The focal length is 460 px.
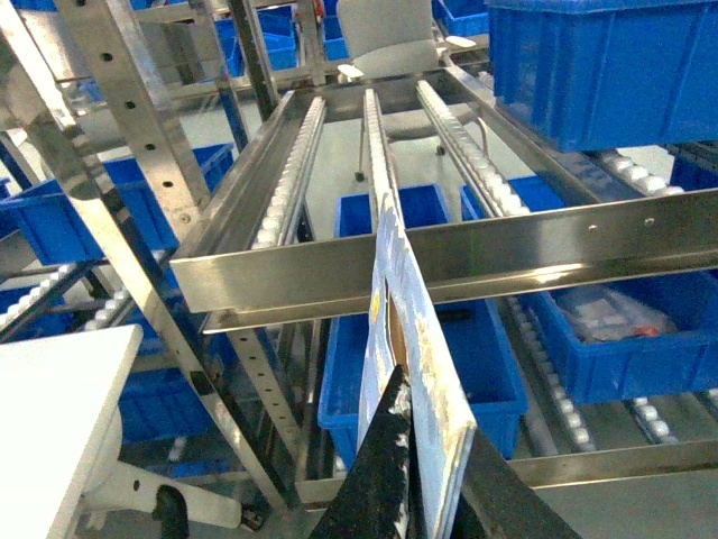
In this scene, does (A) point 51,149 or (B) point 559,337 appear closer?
(A) point 51,149

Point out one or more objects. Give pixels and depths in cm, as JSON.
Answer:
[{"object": "white table", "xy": [51, 416], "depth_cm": 54.5}]

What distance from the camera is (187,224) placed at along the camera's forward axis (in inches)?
23.85

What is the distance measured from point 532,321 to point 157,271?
31.46 inches

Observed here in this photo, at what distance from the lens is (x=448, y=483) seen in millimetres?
68

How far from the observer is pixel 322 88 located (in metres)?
1.310

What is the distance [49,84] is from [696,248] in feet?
2.356

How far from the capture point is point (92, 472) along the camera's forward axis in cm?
53.8

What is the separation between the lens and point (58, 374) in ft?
1.986

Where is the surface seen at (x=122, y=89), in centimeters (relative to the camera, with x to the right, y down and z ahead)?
(-26.8, -20.5, 48.6)

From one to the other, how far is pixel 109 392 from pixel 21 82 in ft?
1.201

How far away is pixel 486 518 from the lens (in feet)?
0.200

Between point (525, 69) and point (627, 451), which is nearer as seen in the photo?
point (525, 69)

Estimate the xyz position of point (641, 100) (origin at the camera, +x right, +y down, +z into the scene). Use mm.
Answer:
(336, -223, 563)

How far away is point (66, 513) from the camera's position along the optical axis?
465 millimetres

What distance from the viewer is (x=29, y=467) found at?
0.491m

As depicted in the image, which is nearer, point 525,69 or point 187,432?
point 525,69

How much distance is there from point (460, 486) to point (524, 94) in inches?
29.04
